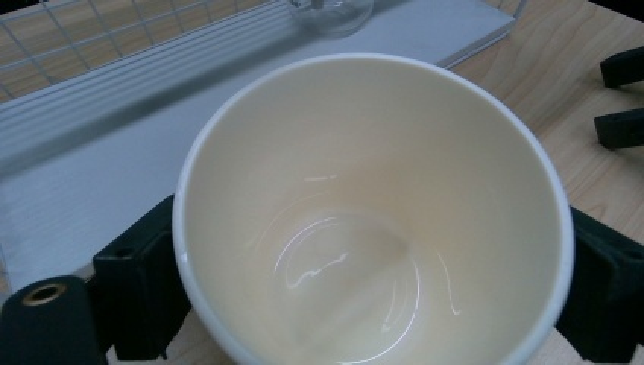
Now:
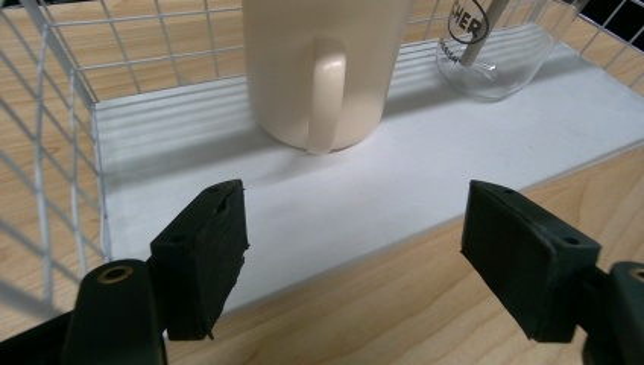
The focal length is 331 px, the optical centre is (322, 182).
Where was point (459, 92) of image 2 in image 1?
[315, 33]
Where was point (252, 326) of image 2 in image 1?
hidden
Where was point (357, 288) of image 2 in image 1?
hidden
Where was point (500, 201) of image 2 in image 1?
on the gripper
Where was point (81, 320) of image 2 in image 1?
on the gripper
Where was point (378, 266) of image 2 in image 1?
hidden
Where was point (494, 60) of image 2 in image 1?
out of view
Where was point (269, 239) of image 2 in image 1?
[142, 191]
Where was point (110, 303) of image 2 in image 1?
on the gripper
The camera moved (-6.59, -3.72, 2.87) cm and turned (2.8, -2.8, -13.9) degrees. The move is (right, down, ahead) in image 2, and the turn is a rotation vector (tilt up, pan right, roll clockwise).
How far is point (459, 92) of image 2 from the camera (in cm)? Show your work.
Same point in image 1: (315, 33)
Lens distortion: small
With the camera's turn undone = (315, 33) rotated by (-2.8, 2.8, 13.9) degrees = (364, 56)
Shift in x = 364 − 459 = -95 px
Pixels from centre = 364 − 322 = 42 px
Depth = (focal length × move right − pixels from centre × move ahead) / shift = (331 × (-6.59) − 42 × 2.87) / (-95) = (-2181.29 − 120.54) / (-95) = -2301.83 / (-95) = 24.2 cm
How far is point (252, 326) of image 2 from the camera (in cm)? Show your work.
Same point in image 1: hidden, so can't triangulate
Estimated depth ≈ 15.2 cm
